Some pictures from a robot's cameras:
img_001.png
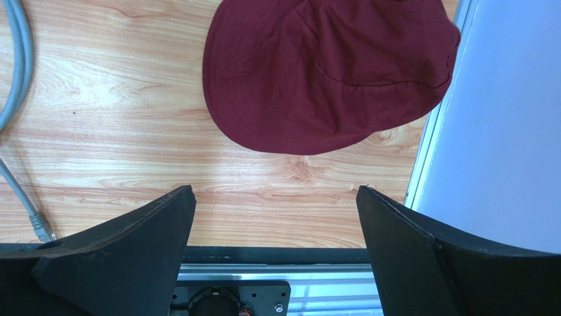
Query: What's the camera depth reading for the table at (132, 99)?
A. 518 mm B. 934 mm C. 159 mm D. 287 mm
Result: D. 287 mm
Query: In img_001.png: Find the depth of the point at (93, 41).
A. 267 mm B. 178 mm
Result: A. 267 mm
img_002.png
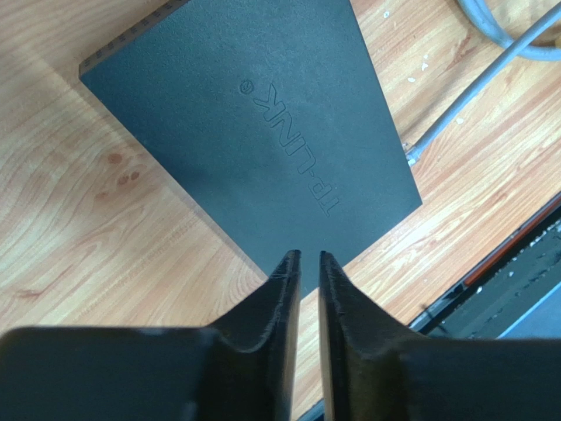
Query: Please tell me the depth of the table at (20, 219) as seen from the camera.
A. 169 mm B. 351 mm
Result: A. 169 mm
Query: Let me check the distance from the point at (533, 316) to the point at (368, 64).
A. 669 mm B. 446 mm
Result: B. 446 mm
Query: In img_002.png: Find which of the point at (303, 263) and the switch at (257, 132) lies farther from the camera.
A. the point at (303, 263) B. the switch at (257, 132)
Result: A. the point at (303, 263)
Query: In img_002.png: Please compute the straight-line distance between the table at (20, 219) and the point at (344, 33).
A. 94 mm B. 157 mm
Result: B. 157 mm
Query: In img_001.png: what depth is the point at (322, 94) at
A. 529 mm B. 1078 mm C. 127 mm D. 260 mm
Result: D. 260 mm
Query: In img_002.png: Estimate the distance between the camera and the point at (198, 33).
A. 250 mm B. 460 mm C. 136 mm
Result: C. 136 mm
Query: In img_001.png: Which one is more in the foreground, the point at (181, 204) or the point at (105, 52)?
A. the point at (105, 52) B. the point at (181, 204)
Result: B. the point at (181, 204)
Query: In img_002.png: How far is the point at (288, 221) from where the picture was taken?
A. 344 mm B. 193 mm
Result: B. 193 mm
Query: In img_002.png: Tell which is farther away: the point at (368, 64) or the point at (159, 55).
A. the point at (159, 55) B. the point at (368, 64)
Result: B. the point at (368, 64)
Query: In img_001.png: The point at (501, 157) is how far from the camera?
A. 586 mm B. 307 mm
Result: B. 307 mm
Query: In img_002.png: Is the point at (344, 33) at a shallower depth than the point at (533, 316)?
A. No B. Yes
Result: B. Yes
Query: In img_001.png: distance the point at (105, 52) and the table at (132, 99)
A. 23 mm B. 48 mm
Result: B. 48 mm
